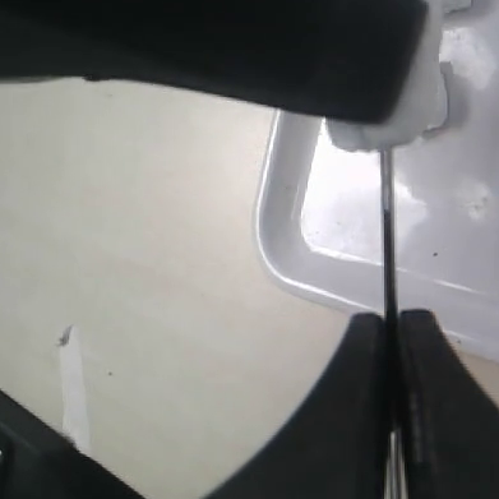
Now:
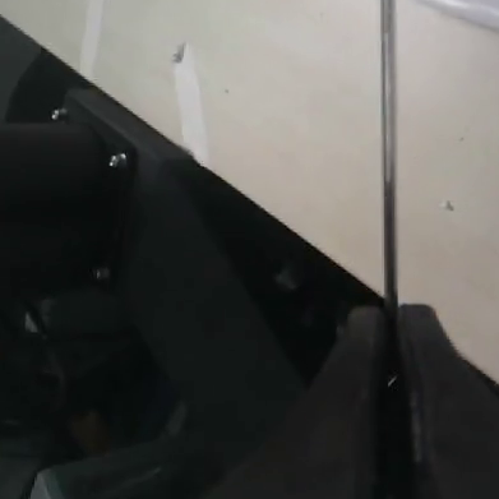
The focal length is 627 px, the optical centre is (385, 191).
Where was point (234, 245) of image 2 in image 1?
out of view
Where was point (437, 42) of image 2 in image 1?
[301, 321]
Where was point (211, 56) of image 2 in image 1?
[95, 339]
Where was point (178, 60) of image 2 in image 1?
[63, 344]
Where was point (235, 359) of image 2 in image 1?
out of view
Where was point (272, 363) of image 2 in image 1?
out of view
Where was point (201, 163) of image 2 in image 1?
[81, 451]
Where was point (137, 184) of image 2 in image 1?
[12, 481]
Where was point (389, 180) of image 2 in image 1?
hidden
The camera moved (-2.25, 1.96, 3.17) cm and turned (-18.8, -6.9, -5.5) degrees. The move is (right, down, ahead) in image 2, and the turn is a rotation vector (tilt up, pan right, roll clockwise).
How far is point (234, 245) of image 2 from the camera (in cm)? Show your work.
In image 1: out of view, so can't triangulate
Depth by eye ≈ 33.7 cm
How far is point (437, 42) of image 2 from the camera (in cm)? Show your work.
In image 1: (301, 321)
Lens distortion: small
Corrected for the turn = (301, 321) rotated by (18.8, 6.9, 5.5) degrees = (376, 108)
Disparity in y = 108 - 42 = 66 px
Pixels from centre = 108 - 191 = -83 px
Depth = (focal length * move down - pixels from centre * move ahead) / disparity = (627 * 1.96 - (-83) * 3.17) / 66 = (1228.92 - (-263.11)) / 66 = 1492.03 / 66 = 22.6 cm
